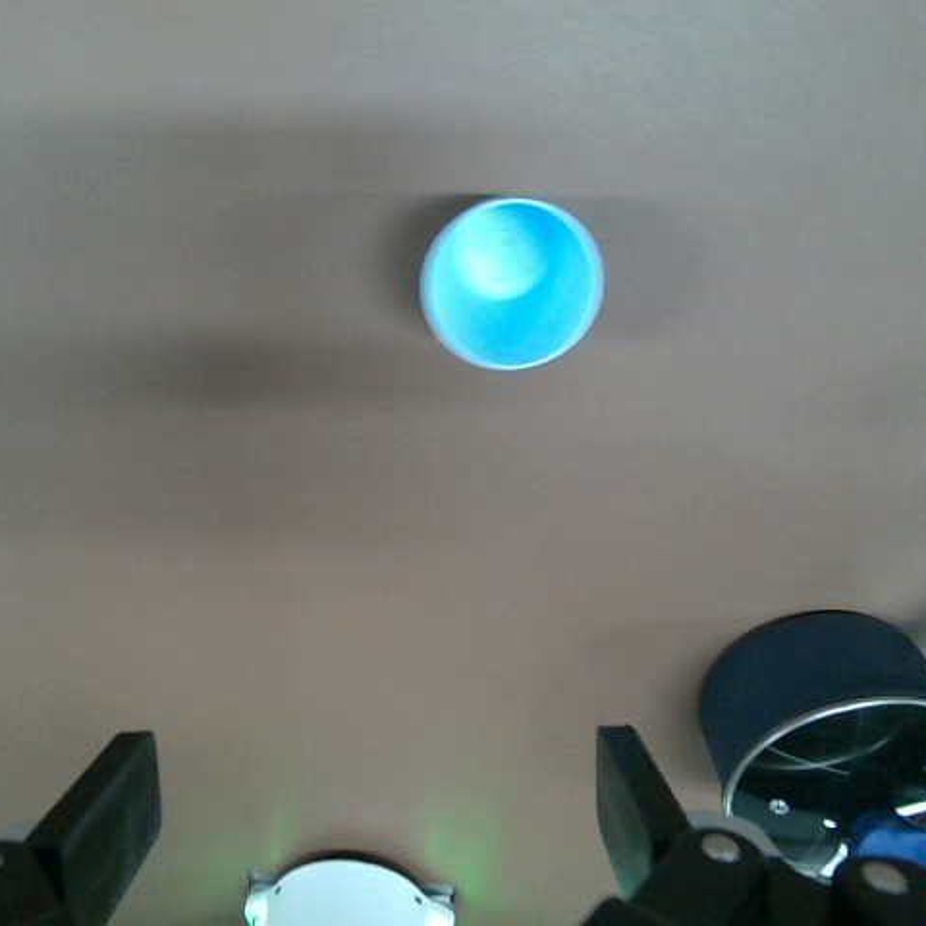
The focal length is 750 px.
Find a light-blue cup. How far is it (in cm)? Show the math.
Position in the image: (512, 278)
Edge pixels: (421, 284), (602, 284)
Size in the image = 602 - 421 = 181 px
True size ≈ 8.9 cm
Depth = focal length · true size / size in the image = 750 · 8.9 / 181 = 36.9 cm
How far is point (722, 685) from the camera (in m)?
0.512
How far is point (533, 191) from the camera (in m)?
0.388
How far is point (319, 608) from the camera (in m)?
0.521
